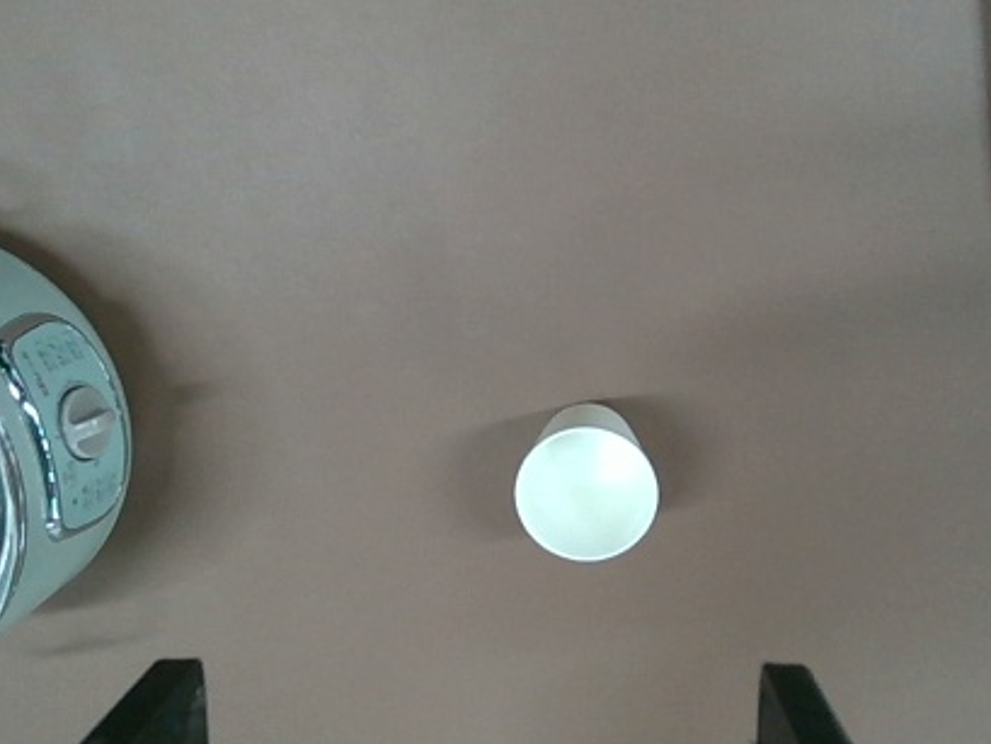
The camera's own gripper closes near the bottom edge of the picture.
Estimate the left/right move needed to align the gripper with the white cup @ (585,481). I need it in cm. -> 3.3 cm to the right
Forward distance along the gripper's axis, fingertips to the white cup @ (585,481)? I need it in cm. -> Approx. 33.7 cm
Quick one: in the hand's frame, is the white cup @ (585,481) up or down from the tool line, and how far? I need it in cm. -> 3.2 cm down
